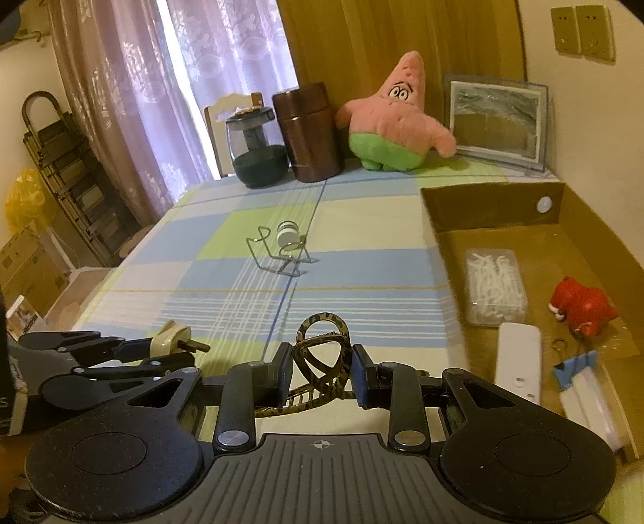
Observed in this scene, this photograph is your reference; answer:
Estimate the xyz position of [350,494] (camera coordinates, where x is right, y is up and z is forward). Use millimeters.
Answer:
(5, -37, 42)

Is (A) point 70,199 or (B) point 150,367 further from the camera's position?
(A) point 70,199

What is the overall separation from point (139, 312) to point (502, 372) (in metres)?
0.442

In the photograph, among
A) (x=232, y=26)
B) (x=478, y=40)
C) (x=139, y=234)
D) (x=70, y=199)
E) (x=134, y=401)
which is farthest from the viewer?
(x=139, y=234)

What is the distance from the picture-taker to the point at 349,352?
0.128 metres

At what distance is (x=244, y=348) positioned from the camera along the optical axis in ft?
0.972

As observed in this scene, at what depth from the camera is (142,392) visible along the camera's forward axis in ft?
0.230

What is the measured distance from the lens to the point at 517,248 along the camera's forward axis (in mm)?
308

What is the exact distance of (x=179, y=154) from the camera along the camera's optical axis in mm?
1555

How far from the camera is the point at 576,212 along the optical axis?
0.882 feet

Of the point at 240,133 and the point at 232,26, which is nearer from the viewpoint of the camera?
the point at 240,133

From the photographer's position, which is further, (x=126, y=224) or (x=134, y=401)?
(x=126, y=224)

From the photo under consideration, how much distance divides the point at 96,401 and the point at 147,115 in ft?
6.120

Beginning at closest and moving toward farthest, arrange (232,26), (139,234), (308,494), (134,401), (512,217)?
(308,494) → (134,401) → (512,217) → (232,26) → (139,234)

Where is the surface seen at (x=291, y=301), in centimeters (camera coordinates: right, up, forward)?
(-3.2, -2.6, 33.4)

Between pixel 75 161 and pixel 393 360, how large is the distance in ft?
7.840

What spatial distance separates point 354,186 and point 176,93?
4.652ft

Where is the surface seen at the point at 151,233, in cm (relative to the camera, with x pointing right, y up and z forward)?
(-37.0, 9.8, 58.0)

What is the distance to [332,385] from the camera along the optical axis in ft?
0.406

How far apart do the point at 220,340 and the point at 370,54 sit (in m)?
0.580

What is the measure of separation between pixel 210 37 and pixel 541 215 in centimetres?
162.6

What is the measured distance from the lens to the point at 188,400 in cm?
7.1

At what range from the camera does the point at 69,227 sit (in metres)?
1.468
